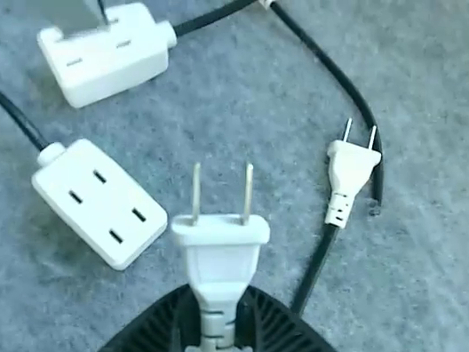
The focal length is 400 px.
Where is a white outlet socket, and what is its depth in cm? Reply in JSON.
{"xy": [102, 203], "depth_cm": 15.7}
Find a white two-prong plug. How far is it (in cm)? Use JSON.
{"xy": [218, 244], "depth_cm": 10.6}
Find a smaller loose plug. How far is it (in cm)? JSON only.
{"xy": [349, 168], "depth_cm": 18.7}
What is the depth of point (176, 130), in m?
0.188
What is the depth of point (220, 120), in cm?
19.2
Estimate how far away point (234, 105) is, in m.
0.195
